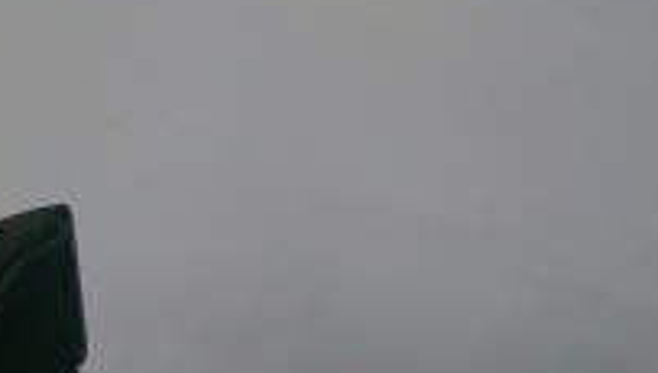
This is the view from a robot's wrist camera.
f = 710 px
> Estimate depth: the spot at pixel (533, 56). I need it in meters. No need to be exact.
0.20 meters
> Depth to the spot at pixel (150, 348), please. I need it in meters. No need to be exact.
0.14 meters
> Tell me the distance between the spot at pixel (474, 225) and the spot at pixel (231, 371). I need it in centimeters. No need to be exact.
6 centimeters
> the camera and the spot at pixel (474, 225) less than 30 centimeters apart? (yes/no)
yes
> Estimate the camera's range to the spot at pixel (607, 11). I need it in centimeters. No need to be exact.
21 centimeters
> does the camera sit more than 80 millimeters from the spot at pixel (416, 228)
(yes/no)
yes
